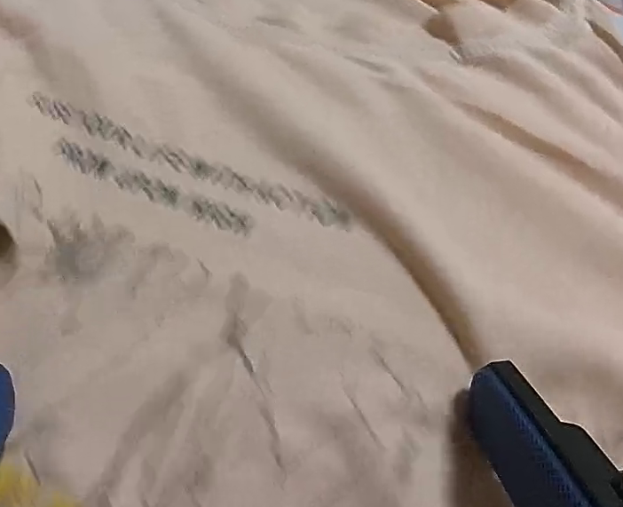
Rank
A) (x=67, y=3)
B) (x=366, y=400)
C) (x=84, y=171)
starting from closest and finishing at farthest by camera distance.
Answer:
(x=366, y=400), (x=84, y=171), (x=67, y=3)

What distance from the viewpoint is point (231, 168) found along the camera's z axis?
15.7 cm

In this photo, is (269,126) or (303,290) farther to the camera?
(269,126)

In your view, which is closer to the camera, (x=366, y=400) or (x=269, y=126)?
(x=366, y=400)

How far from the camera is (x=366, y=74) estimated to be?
0.602ft

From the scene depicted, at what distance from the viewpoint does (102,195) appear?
0.486 ft

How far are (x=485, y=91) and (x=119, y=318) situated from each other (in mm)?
144

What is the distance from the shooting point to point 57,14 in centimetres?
18.6

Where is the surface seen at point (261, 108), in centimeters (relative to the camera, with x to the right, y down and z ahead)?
(-1.6, -4.6, 16.9)

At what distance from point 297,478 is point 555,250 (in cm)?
9.9

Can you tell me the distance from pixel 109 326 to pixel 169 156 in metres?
0.06

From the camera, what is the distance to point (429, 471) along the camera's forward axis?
0.12m

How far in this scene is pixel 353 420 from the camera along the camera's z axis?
125 mm

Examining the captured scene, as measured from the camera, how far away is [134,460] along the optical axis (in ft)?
0.37

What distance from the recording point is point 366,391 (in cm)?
12.9

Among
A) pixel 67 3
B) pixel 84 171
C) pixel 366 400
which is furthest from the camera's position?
pixel 67 3

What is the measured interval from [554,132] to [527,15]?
70mm

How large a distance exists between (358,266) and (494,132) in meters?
0.07

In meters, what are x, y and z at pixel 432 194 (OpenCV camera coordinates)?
(0.036, -0.017, 0.159)

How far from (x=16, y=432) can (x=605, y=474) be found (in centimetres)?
12.4

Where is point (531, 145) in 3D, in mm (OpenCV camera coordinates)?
(76, -35, 174)

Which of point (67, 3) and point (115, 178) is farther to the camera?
point (67, 3)

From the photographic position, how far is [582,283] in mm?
150
